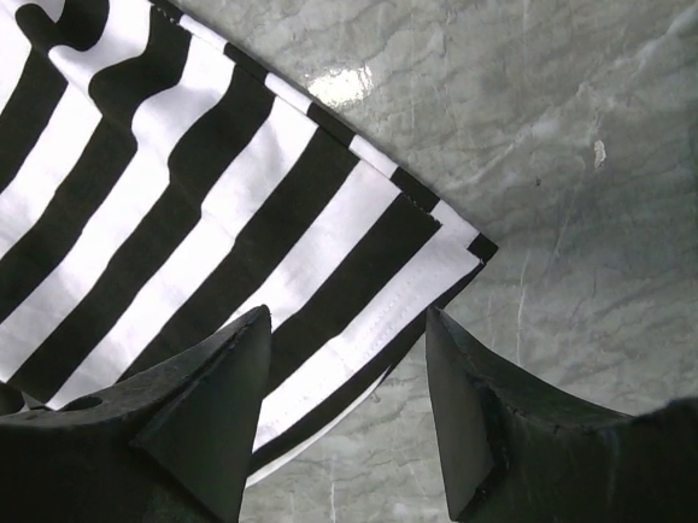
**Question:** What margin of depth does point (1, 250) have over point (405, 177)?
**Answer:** 0.050 metres

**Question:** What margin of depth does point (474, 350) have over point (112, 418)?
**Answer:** 0.041 metres

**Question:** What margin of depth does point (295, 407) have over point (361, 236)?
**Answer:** 0.038 metres

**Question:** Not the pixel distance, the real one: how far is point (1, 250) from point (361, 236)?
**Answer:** 0.172 metres

